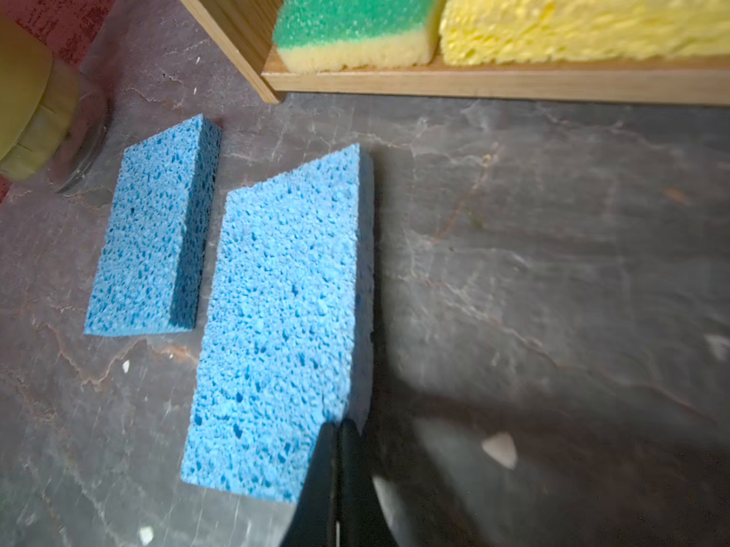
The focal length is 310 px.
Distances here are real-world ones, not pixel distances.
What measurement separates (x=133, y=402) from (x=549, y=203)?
212mm

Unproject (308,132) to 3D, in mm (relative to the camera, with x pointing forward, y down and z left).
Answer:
(159, -70, 31)

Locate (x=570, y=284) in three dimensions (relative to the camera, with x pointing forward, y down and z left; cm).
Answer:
(10.3, 0.3, -6.3)

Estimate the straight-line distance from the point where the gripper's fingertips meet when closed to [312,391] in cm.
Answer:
1.5

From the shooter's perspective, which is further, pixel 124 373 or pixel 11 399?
pixel 11 399

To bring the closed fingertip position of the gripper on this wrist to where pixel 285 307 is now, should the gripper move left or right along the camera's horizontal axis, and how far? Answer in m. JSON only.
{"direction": "left", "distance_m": 0.019}

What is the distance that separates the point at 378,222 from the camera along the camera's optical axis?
5.17 inches

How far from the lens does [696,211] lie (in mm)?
97

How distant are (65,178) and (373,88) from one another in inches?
11.31

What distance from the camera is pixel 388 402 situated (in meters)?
0.11

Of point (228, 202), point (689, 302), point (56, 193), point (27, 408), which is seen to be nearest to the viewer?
point (689, 302)

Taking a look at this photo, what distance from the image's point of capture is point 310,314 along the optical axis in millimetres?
110

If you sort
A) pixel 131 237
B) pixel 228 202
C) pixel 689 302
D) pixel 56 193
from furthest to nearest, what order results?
pixel 56 193
pixel 131 237
pixel 228 202
pixel 689 302

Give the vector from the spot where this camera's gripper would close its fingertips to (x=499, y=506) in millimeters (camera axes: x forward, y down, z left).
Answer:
(0, 15, -50)

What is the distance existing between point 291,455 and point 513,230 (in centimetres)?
10.2

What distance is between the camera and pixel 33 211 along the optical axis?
0.878 feet

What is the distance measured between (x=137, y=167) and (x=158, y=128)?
5.0 centimetres

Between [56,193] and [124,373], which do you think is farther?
[56,193]

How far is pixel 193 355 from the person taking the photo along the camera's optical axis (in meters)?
0.15

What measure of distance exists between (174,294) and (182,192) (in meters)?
0.06

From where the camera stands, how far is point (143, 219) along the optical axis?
0.555 ft

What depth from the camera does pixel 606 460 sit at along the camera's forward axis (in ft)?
0.30

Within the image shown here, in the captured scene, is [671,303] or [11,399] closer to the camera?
[671,303]

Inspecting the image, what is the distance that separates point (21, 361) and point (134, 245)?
154mm

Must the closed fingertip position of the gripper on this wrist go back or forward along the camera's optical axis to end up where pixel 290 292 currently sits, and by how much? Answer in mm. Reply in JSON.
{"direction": "forward", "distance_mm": 21}

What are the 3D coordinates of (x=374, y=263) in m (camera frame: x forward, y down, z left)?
(0.127, -0.004, -0.003)

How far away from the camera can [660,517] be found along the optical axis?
0.09 m
